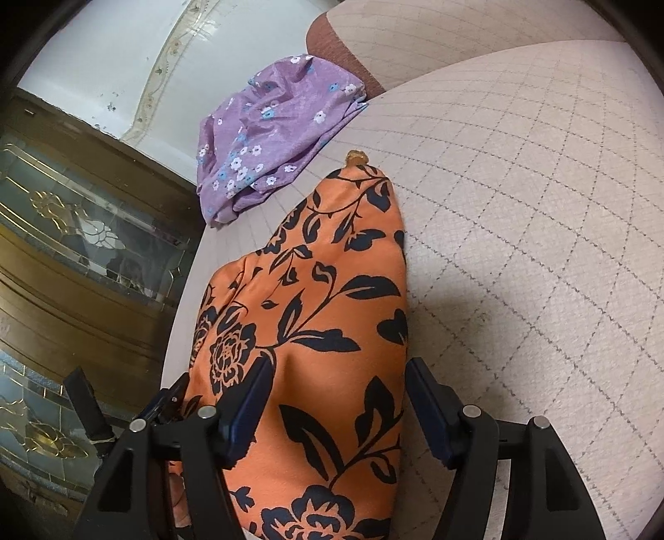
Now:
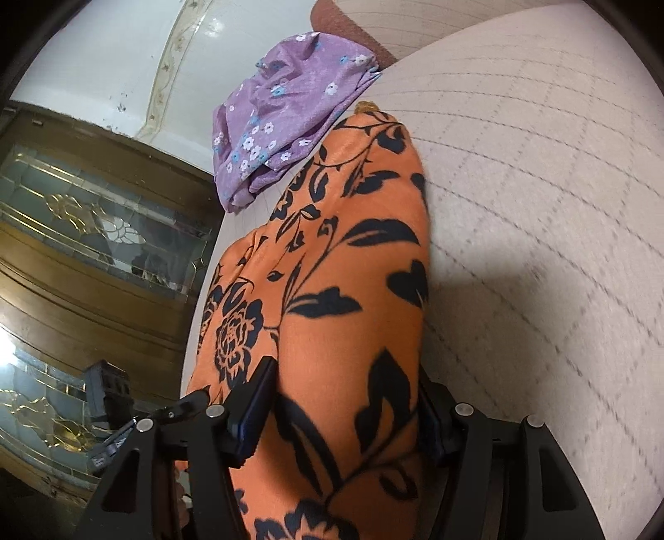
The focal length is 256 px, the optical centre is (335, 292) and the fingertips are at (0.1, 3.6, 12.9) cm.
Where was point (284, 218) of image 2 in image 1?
[278, 253]
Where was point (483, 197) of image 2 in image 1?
[447, 250]
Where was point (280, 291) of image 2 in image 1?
[275, 319]
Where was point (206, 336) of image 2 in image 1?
[200, 352]
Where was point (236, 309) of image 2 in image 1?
[231, 330]
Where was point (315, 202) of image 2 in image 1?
[308, 243]
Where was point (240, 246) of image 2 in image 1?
[230, 270]
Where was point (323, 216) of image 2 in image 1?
[315, 258]
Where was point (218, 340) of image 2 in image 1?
[213, 357]
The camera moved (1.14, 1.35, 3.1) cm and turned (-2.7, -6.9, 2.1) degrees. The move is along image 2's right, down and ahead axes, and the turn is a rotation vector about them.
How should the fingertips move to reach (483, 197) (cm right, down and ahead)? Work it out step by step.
Same point in image 1: (447, 250)
Lens distortion: too large to triangulate
Estimated depth ≈ 11.8 cm
Right of the camera ≈ 8.2 cm
Down from the camera ≈ -5.2 cm
Offset = (right, down, depth) - fingertips = (8.2, -5.2, 11.8) - (0.1, 3.6, 12.9) = (8.1, -8.8, -1.1) cm
Would the fingertips close on that exact spot? no
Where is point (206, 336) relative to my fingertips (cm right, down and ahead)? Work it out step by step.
Same point in image 1: (200, 352)
Lens distortion: too large to triangulate
Estimated depth ≈ 21.0 cm
Right of the camera ≈ -11.9 cm
Down from the camera ≈ 4.0 cm
Offset = (right, down, depth) - fingertips = (-11.9, 4.0, 21.0) - (0.1, 3.6, 12.9) = (-12.0, 0.4, 8.1) cm
Would the fingertips close on that exact spot? no
